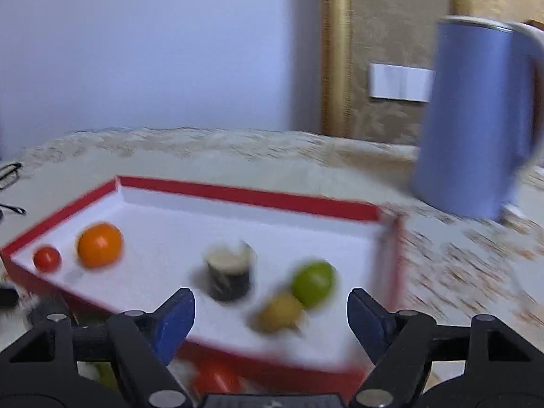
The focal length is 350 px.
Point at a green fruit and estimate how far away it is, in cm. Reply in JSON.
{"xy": [314, 283], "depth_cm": 23.1}
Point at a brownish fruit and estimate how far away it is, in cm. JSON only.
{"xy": [279, 312], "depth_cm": 21.2}
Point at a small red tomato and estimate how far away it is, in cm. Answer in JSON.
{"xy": [47, 258], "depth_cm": 26.6}
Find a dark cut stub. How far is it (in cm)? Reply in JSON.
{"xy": [229, 273], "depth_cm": 23.7}
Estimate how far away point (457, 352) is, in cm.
8.0
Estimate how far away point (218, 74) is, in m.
0.956
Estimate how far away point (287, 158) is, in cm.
55.4
